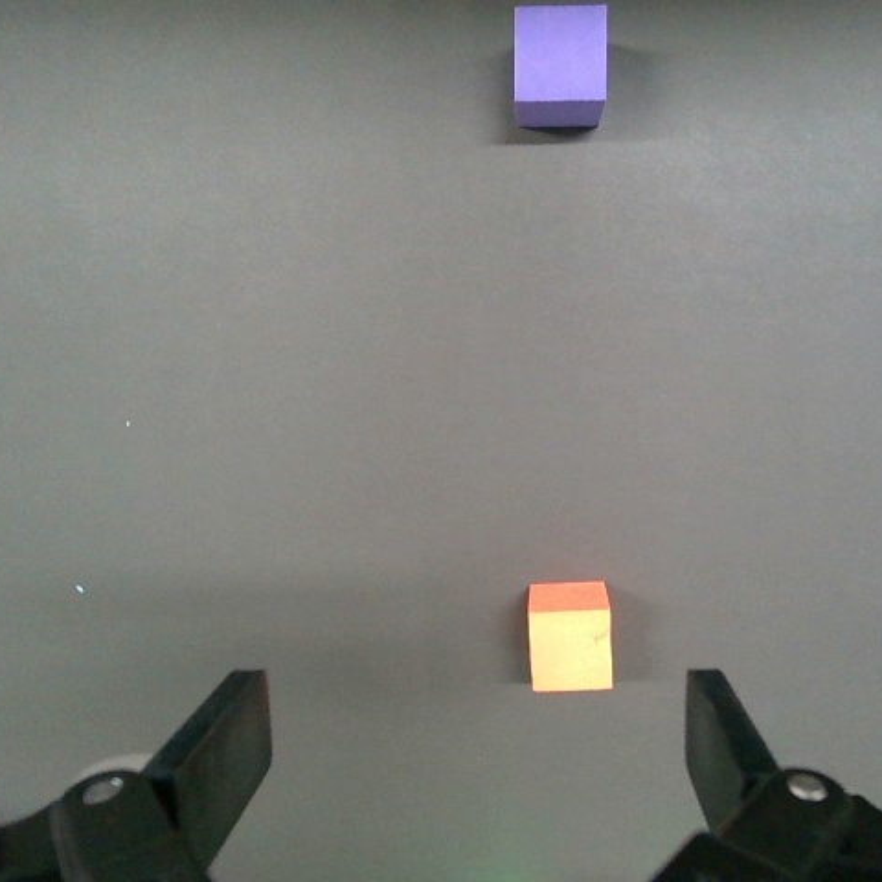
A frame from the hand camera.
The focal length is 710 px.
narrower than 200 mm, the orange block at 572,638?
Yep
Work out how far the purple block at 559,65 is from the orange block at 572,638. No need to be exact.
About 405 mm
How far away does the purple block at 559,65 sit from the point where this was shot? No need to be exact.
About 475 mm
